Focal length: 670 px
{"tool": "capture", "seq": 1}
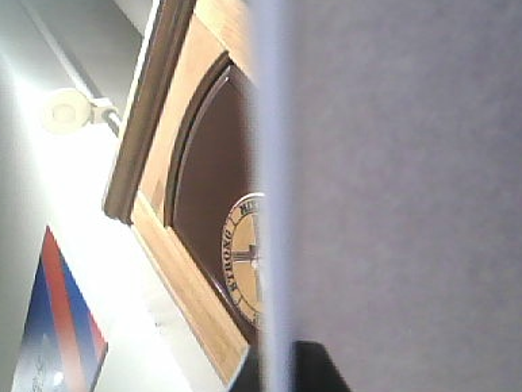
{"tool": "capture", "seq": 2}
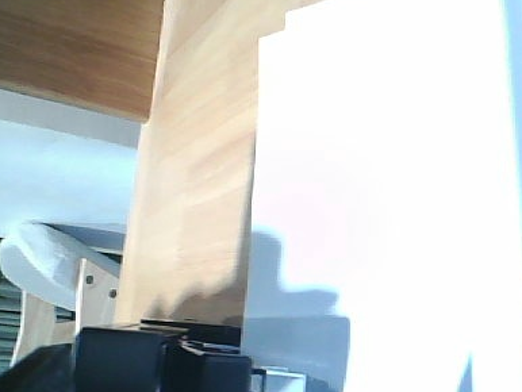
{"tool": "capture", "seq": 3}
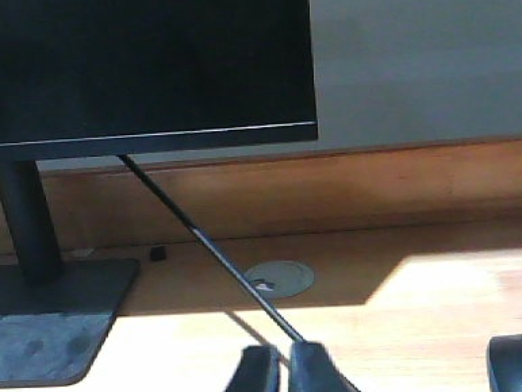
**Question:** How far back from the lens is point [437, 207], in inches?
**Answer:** Roughly 26.4 inches

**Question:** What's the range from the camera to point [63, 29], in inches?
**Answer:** Roughly 17.6 inches

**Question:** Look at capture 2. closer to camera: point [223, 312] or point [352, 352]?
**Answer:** Point [352, 352]

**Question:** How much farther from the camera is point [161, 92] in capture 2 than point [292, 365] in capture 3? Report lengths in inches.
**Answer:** 14.0 inches

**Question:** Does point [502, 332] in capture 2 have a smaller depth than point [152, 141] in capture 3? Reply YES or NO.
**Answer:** YES

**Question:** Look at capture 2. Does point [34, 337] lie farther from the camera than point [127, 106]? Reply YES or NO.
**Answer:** YES

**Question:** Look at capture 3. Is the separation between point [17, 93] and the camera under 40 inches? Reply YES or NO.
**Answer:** YES

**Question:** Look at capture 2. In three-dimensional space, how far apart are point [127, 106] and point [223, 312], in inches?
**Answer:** Roughly 8.4 inches

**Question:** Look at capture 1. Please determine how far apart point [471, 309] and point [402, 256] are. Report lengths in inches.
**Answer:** Roughly 1.0 inches

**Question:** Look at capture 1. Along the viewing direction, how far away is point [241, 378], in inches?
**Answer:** Roughly 3.9 inches

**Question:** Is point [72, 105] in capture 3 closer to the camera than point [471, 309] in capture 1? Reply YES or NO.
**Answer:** NO

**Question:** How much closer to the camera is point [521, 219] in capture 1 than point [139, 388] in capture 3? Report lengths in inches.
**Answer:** 11.2 inches

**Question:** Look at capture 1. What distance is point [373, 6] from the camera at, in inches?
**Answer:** Roughly 6.9 inches

